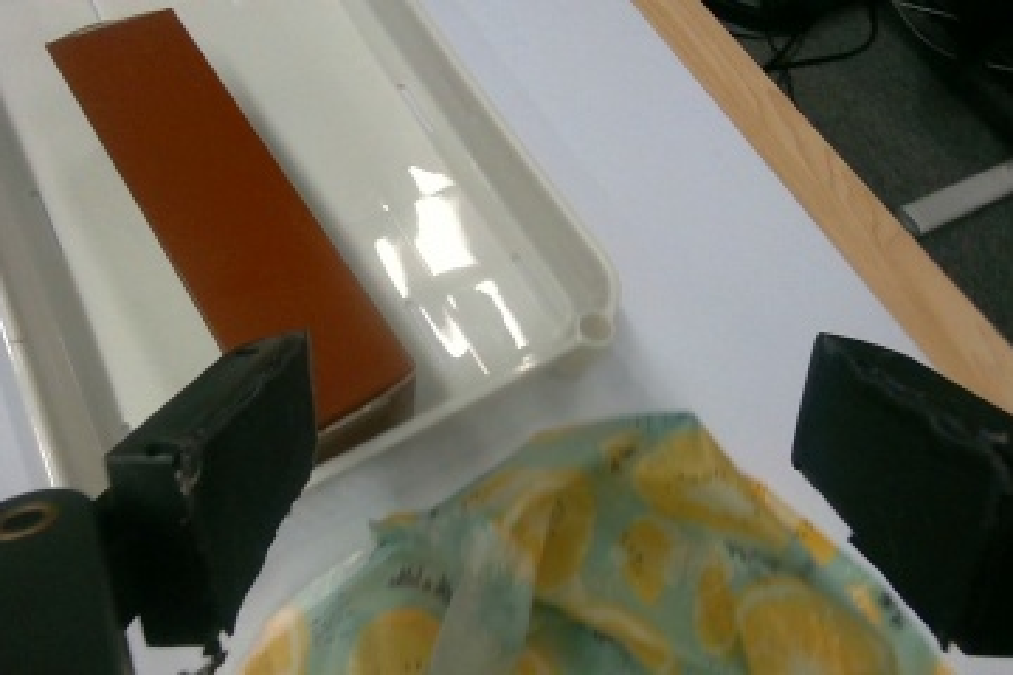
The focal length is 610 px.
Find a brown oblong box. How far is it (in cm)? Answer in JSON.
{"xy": [268, 279], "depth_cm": 19.7}
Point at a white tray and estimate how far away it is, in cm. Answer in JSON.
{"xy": [479, 265], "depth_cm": 28.0}
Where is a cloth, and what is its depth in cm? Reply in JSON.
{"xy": [612, 558], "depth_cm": 20.9}
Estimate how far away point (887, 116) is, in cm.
133.2
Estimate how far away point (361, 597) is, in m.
0.181
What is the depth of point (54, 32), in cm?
29.4
